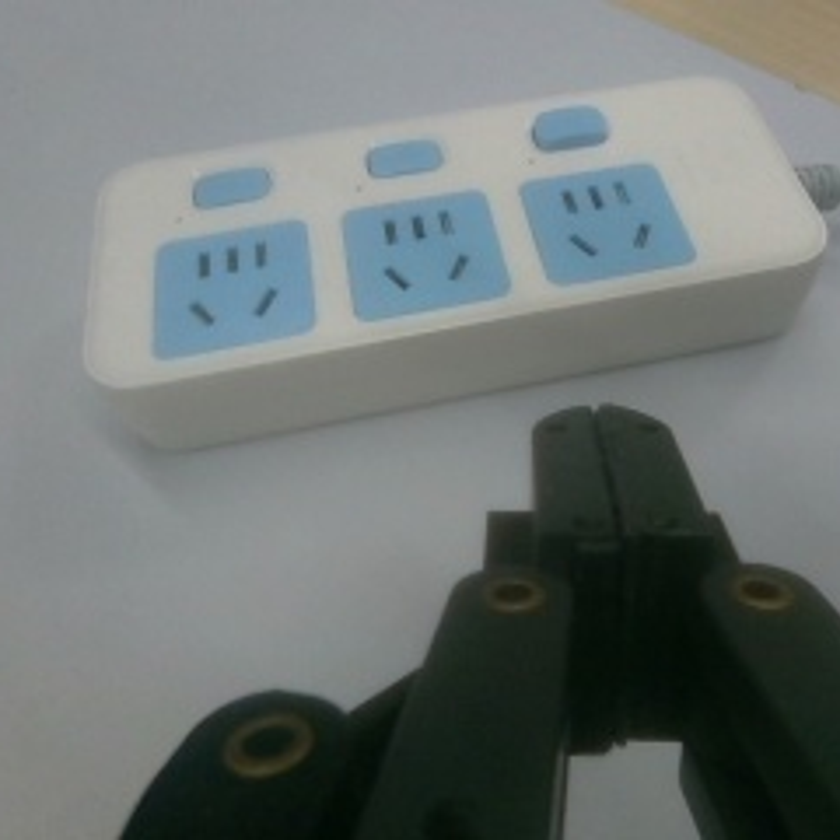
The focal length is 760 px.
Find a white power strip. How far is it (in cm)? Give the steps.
Pixel: (372, 271)
Opposite edges: (89, 318), (807, 198)
Apparent size = sqrt((807 - 89)^2 + (318 - 198)^2) = 728 px
True size ≈ 16.5 cm
Depth = focal length * true size / apparent size = 760 * 16.5 / 728 = 17.2 cm
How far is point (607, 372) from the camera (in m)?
0.19
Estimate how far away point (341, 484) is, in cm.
17.6
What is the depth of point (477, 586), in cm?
7.5
